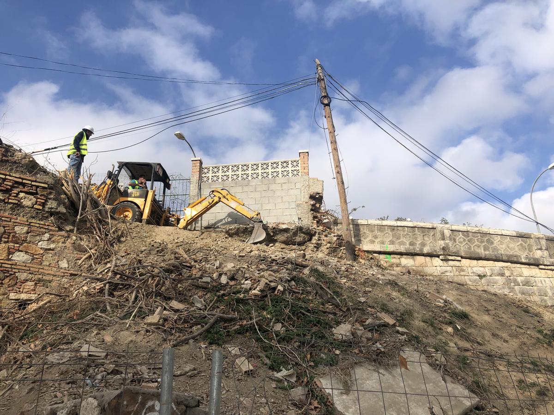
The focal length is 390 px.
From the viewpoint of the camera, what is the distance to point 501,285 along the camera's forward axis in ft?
37.0

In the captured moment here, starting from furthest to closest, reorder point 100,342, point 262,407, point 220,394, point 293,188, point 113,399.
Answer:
1. point 293,188
2. point 100,342
3. point 262,407
4. point 113,399
5. point 220,394

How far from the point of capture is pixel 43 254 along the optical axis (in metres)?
7.49

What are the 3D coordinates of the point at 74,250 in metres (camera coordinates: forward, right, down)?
(7.92, -4.15, 0.88)

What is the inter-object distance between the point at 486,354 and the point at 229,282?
456 cm

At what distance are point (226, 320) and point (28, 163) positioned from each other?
5.34 metres

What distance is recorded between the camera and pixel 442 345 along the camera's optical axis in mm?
6496

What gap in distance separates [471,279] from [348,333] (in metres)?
6.92

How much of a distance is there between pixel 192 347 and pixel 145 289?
6.25 feet

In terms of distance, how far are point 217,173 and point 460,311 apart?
8.75 m

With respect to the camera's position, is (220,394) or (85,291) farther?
(85,291)

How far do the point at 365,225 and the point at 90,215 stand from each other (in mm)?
7433

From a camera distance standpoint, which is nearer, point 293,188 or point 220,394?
point 220,394

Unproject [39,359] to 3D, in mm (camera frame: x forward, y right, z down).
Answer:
(5141, -3145, 2024)

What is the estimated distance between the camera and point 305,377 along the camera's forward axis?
5020 millimetres

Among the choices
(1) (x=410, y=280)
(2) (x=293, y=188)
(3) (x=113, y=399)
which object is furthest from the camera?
(2) (x=293, y=188)

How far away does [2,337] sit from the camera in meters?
5.89

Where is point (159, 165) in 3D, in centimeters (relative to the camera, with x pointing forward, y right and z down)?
(1237, -375, -135)

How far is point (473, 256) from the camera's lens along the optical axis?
11.5 metres

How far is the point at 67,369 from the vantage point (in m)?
4.73

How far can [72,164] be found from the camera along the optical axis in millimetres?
9758

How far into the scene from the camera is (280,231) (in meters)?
11.3

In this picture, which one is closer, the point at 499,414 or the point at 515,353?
the point at 499,414
